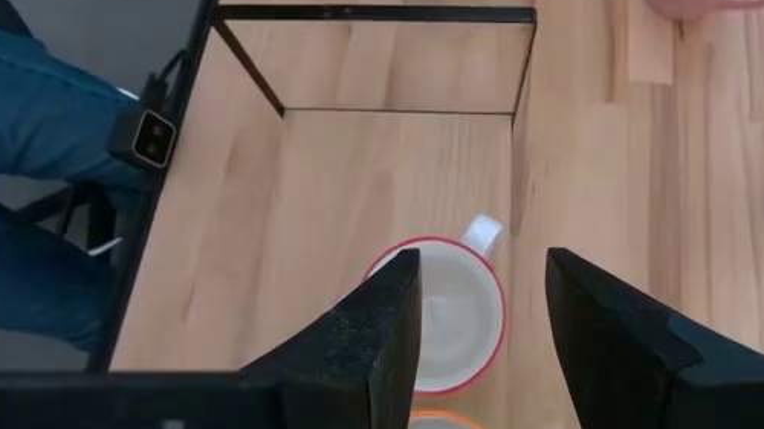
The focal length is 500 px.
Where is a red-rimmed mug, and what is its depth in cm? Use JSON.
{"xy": [439, 315], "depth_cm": 28.2}
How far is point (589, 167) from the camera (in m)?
0.449
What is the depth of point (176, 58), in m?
0.496
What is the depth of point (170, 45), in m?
1.372
